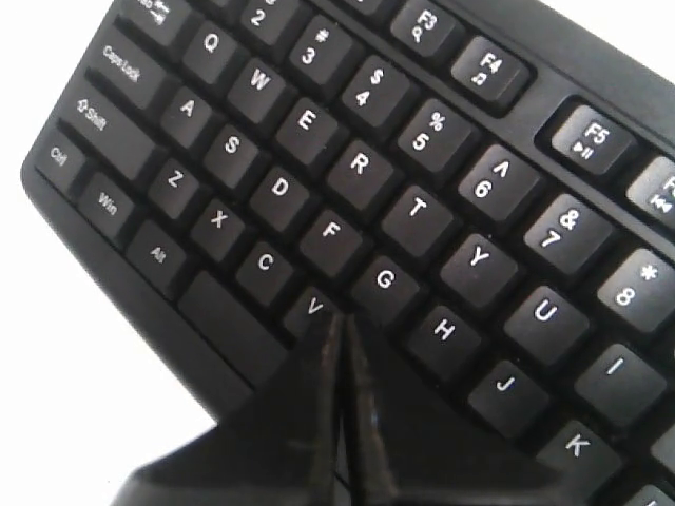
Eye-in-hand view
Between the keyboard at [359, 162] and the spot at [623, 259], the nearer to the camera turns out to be the spot at [623, 259].
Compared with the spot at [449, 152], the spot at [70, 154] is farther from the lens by 43 millimetres.
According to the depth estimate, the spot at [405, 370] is 90 millimetres from the camera.
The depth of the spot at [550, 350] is 120 millimetres.
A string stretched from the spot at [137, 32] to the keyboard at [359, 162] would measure 84 millimetres.
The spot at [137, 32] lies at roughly 161 millimetres from the camera.
